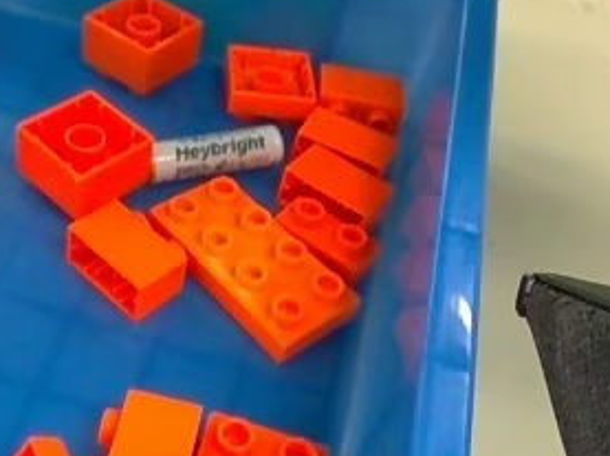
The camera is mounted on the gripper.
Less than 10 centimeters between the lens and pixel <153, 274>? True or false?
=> false
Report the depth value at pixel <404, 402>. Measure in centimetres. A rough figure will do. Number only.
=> 18
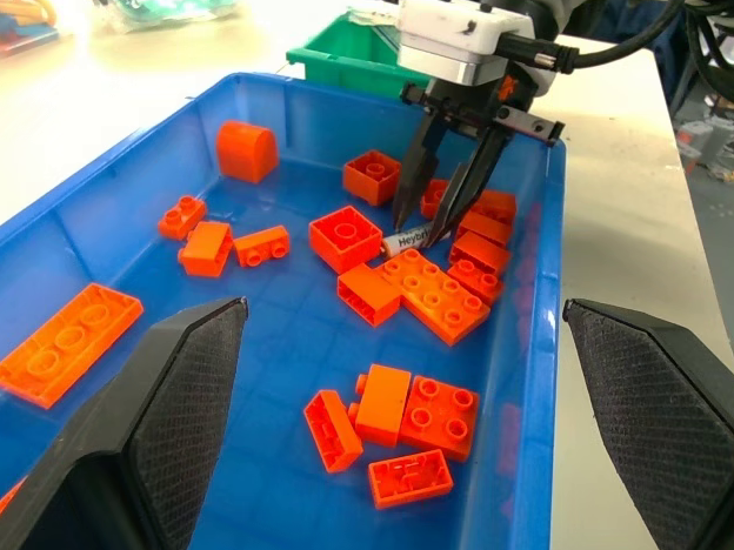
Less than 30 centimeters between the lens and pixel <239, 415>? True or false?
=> true
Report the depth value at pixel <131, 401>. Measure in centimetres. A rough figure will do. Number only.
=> 6
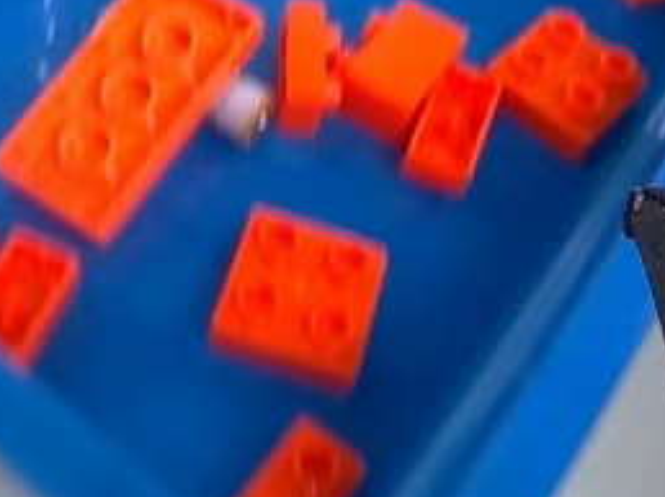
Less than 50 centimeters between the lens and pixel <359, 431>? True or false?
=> true
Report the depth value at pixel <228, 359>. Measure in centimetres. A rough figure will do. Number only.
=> 21
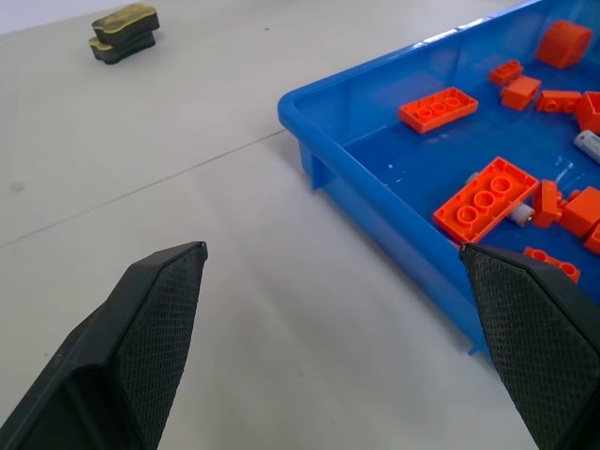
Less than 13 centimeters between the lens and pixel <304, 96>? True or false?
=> false
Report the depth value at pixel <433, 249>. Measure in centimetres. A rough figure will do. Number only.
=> 16
